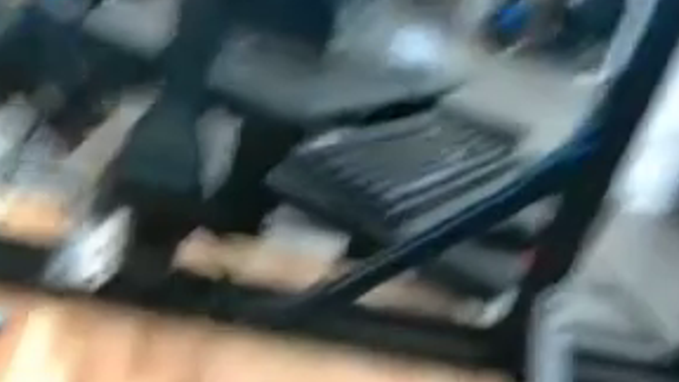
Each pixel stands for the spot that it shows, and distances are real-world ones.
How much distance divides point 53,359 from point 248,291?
0.672 feet

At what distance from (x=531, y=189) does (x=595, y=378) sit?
22.8cm

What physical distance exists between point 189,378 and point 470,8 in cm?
462.3

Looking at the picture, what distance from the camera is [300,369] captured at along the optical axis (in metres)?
0.663

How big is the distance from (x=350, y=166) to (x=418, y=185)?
0.088m

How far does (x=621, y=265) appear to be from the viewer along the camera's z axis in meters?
3.611

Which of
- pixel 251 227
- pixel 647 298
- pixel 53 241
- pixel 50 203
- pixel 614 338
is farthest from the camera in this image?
pixel 647 298

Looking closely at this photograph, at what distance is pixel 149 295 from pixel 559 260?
37.6 centimetres

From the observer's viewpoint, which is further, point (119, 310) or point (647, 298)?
point (647, 298)

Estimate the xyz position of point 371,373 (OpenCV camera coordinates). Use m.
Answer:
(0.028, 0.168, 0.691)

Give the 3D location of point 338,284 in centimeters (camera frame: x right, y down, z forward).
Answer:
(-0.2, 8.6, 69.3)

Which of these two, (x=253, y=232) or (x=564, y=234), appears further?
(x=253, y=232)

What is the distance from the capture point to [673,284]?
3593 millimetres

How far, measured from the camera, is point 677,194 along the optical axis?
165.84 inches

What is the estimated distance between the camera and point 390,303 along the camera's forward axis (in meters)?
0.810

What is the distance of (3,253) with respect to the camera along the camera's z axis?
0.659 m

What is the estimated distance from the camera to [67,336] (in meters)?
0.602

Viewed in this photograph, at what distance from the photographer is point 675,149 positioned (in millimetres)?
4165

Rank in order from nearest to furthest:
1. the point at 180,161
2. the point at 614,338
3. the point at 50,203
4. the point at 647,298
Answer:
the point at 180,161, the point at 50,203, the point at 614,338, the point at 647,298

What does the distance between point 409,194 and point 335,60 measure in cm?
35.6

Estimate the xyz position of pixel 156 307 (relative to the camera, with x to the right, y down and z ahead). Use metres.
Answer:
(-0.165, 0.105, 0.671)

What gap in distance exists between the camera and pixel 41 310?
62.1 centimetres

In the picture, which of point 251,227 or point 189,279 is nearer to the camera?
point 189,279
